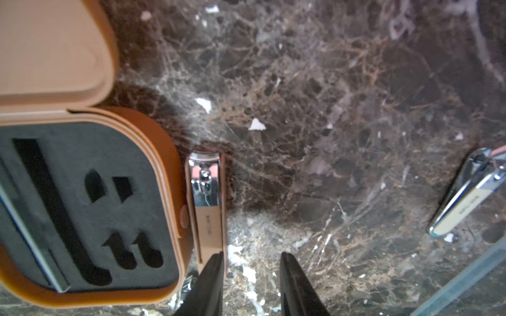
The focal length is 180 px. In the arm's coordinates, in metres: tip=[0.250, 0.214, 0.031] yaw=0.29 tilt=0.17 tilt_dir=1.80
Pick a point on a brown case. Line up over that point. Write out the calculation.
Brown case: at (82, 205)
Where the gripper would land: (251, 234)
Gap right in the picture ~ -0.085 m
Gap up in the picture ~ 0.031 m
Picture right, in the arm's axes = (cos(yaw), sin(yaw)) = (cos(0.29), sin(0.29)) = (0.958, 0.286)
Picture up, in the arm's axes = (-sin(yaw), cos(yaw)) = (-0.286, 0.958)
Move = gap right * picture right + gap up * picture up = -0.085 * (0.958, 0.286) + 0.031 * (-0.286, 0.958) = (-0.090, 0.005) m
Target = tip + move = (0.250, 0.214) + (-0.090, 0.005) = (0.160, 0.219) m
Length of the move = sqrt((-0.090)**2 + 0.005**2) = 0.090 m
Already lined up (within 0.02 m)? 0.090 >= 0.02, so no
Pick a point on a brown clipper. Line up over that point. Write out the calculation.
Brown clipper: at (208, 202)
Where the gripper would land: (251, 234)
Gap right in the picture ~ -0.022 m
Gap up in the picture ~ 0.030 m
Picture right, in the arm's axes = (cos(yaw), sin(yaw)) = (cos(0.29), sin(0.29)) = (0.958, 0.286)
Picture up, in the arm's axes = (-sin(yaw), cos(yaw)) = (-0.286, 0.958)
Move = gap right * picture right + gap up * picture up = -0.022 * (0.958, 0.286) + 0.030 * (-0.286, 0.958) = (-0.030, 0.022) m
Target = tip + move = (0.250, 0.214) + (-0.030, 0.022) = (0.220, 0.236) m
Length of the move = sqrt((-0.030)**2 + 0.022**2) = 0.037 m
Already lined up (within 0.02 m)? 0.037 >= 0.02, so no
